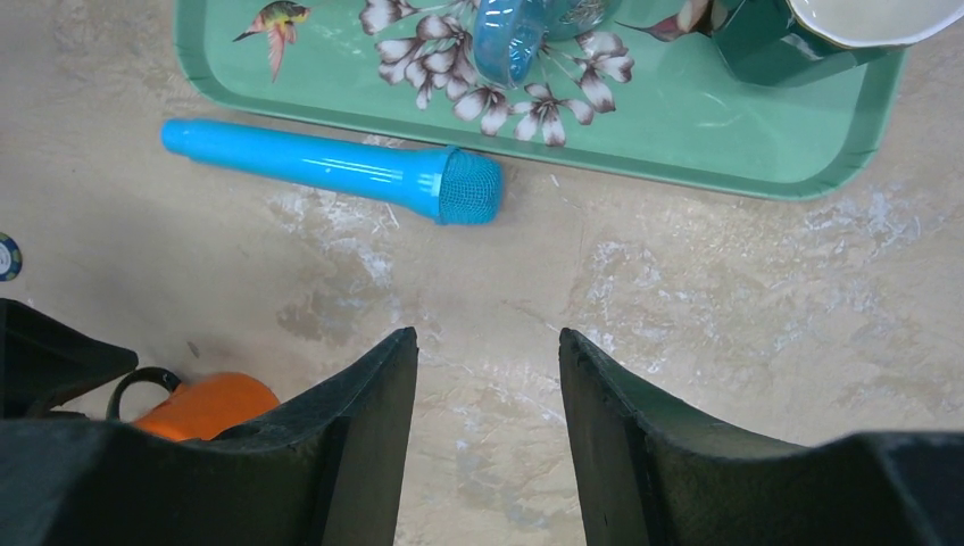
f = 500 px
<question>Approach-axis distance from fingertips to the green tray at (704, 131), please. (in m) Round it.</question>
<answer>0.19 m</answer>
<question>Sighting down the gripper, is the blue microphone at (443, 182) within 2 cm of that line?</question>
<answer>No</answer>
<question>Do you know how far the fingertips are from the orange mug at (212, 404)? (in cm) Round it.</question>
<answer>28 cm</answer>
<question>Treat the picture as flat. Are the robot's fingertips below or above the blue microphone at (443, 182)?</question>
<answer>Below</answer>
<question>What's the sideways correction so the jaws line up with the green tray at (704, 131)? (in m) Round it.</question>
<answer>Right by 0.13 m</answer>
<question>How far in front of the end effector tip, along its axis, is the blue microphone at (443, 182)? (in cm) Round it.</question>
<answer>16 cm</answer>
